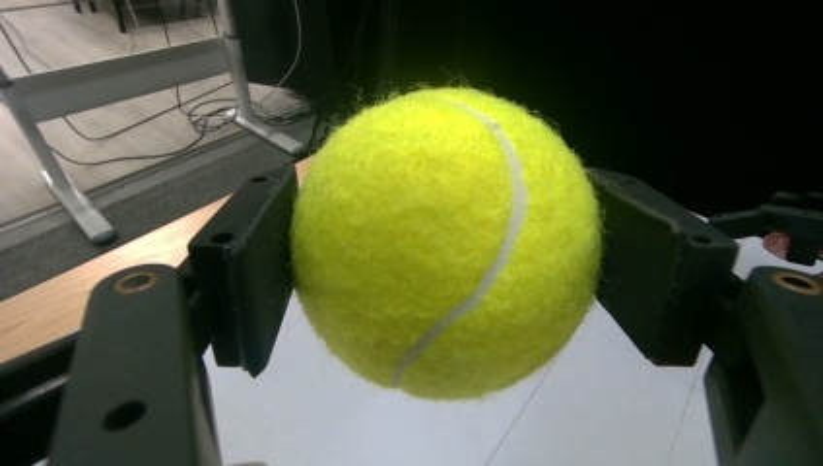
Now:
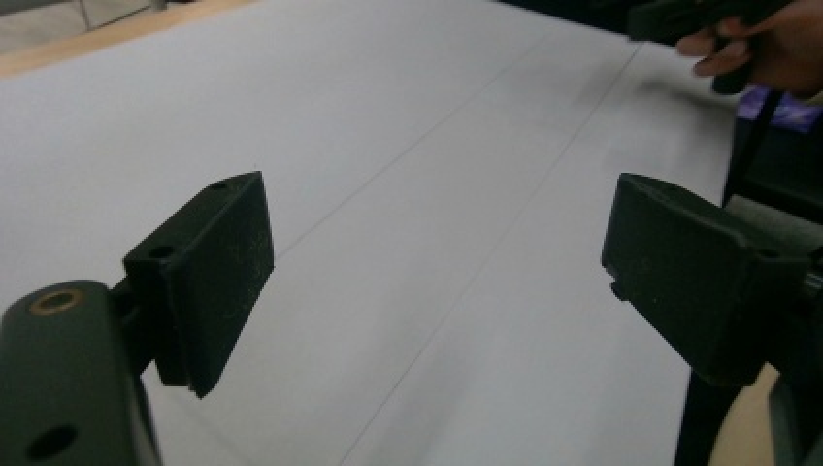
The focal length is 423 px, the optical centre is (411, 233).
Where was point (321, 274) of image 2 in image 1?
out of view
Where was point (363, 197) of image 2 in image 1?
out of view
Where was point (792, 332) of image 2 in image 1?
on the gripper
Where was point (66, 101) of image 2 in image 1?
hidden
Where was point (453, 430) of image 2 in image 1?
out of view
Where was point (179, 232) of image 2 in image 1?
on the gripper
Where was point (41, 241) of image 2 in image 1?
out of view
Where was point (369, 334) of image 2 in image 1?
out of view
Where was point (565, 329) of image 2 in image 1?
out of view
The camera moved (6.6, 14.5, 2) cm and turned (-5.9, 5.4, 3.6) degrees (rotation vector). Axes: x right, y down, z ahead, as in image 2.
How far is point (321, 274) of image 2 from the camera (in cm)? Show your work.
In image 1: out of view, so can't triangulate
Estimated depth ≈ 21.7 cm
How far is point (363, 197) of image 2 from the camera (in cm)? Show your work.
In image 1: out of view, so can't triangulate
Estimated depth ≈ 26.4 cm
